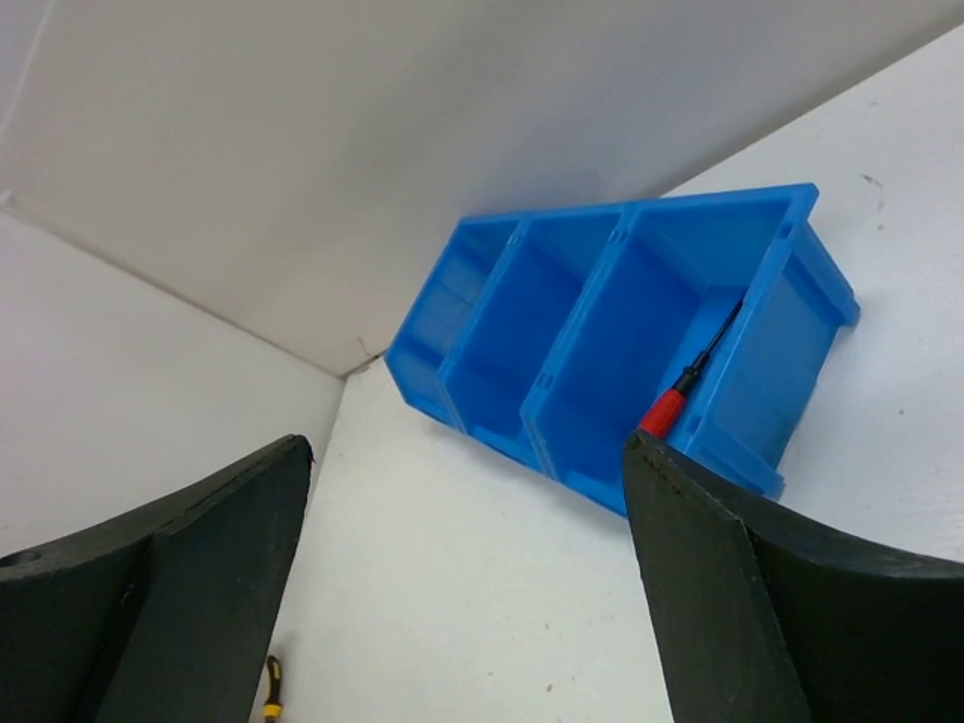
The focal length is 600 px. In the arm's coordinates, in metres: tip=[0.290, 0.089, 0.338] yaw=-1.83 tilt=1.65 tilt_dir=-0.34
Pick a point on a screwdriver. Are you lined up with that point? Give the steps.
Screwdriver: pixel (665, 413)
Going straight down, the gripper lands at: (919, 711)
Gap right in the picture: about -0.068 m
Gap up in the picture: about 0.224 m
Picture right, in the arm's axes = (cos(yaw), sin(yaw)) = (cos(-1.83), sin(-1.83)) = (-0.256, -0.967)
Picture up, in the arm's axes = (-sin(yaw), cos(yaw)) = (0.967, -0.256)
Move = gap right * picture right + gap up * picture up = -0.068 * (-0.256, -0.967) + 0.224 * (0.967, -0.256) = (0.234, 0.008) m
Goal = tip + move = (0.290, 0.089) + (0.234, 0.008) = (0.524, 0.097) m
Length of the move = sqrt(0.234^2 + 0.008^2) = 0.234 m
Lined up (within 0.02 m)? 0.234 >= 0.02, so no
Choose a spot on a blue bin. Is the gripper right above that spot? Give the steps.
Blue bin: pixel (594, 302)
Going straight down, the gripper lands at: (919, 711)
Gap right in the picture: about -0.056 m
Gap up in the picture: about 0.279 m
Picture right, in the arm's axes = (cos(yaw), sin(yaw)) = (cos(-1.83), sin(-1.83)) = (-0.256, -0.967)
Picture up, in the arm's axes = (-sin(yaw), cos(yaw)) = (0.967, -0.256)
Move = gap right * picture right + gap up * picture up = -0.056 * (-0.256, -0.967) + 0.279 * (0.967, -0.256) = (0.284, -0.017) m
Goal = tip + move = (0.290, 0.089) + (0.284, -0.017) = (0.574, 0.072) m
Length of the move = sqrt(0.284^2 + (-0.017)^2) = 0.285 m
Lined up (within 0.02 m)? 0.285 >= 0.02, so no
